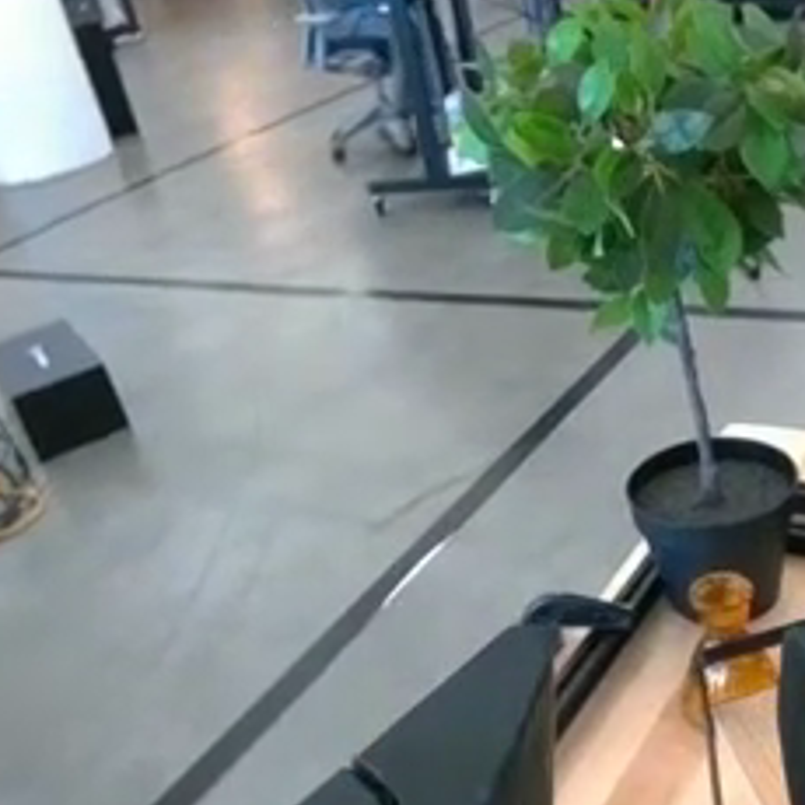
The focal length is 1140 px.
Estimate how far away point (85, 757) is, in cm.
213.5
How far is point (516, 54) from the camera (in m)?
0.663
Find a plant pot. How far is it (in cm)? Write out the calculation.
Location: (722, 537)
Endpoints: (638, 526), (785, 526)
Apparent size = 785 - 638 = 147 px
Real size: about 10.0 cm
Distance from the camera = focal length * real size / apparent size = 1140 * 10.0 / 147 = 77.6 cm
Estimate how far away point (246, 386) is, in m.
3.471
